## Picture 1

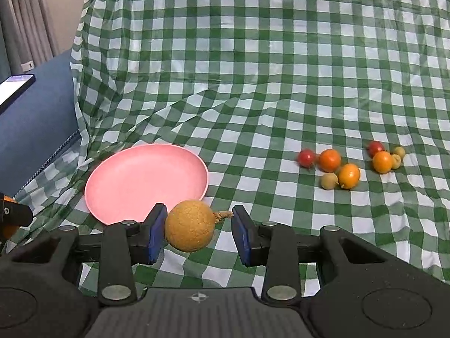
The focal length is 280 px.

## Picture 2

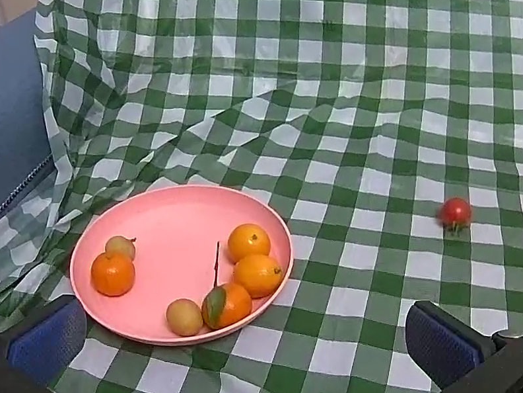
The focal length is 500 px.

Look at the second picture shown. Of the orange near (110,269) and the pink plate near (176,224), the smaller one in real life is the orange.
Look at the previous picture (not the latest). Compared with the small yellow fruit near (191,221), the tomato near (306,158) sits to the right in the photo.
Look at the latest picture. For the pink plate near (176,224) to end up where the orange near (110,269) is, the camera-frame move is 5 cm left, 3 cm down and 8 cm back.
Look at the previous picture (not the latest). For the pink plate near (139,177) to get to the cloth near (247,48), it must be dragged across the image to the right.
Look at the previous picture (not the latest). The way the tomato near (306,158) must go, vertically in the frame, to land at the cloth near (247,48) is up.
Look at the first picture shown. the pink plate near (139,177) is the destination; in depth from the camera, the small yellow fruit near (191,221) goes farther
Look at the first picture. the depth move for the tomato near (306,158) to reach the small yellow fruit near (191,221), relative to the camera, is closer
